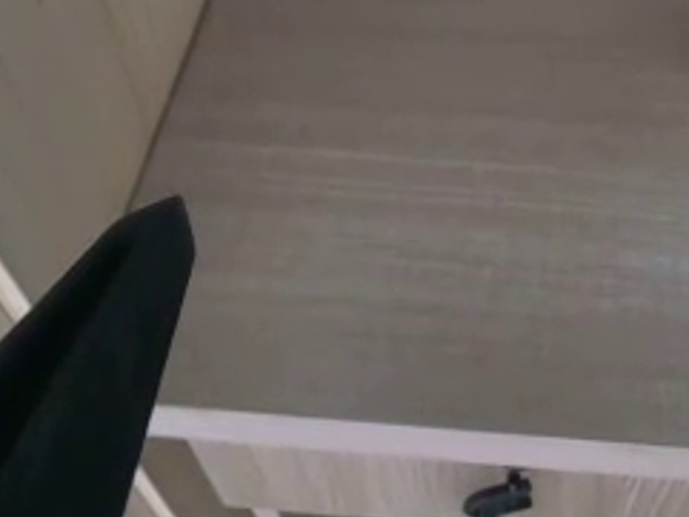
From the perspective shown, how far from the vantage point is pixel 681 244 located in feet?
1.262

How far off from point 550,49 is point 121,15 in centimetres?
20.1

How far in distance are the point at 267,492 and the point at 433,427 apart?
14.7 centimetres

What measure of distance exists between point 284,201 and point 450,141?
80mm

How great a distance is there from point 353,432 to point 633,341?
115 millimetres

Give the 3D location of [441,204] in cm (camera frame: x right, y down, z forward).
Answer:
(4.6, -2.2, 41.0)

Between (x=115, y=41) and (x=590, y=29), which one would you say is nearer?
(x=115, y=41)

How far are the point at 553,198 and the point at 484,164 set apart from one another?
0.036 meters

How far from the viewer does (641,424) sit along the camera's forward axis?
341 mm

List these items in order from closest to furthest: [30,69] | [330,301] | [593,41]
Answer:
[30,69] → [330,301] → [593,41]

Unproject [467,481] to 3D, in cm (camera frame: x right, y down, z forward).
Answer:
(5.8, 10.1, 41.6)

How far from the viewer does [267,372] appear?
0.373m

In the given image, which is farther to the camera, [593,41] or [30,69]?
[593,41]

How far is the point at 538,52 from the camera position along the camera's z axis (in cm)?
45.8

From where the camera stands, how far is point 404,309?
0.382 meters

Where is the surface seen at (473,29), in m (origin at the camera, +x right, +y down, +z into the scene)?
(0.068, -0.114, 0.472)

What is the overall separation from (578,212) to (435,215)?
6.2 centimetres

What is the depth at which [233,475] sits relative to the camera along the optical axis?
45.6cm

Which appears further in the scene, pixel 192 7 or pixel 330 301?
pixel 192 7

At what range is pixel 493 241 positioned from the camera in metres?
0.396

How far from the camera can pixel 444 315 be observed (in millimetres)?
378

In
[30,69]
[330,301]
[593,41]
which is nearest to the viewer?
[30,69]

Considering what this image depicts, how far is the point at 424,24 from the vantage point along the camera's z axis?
18.79 inches
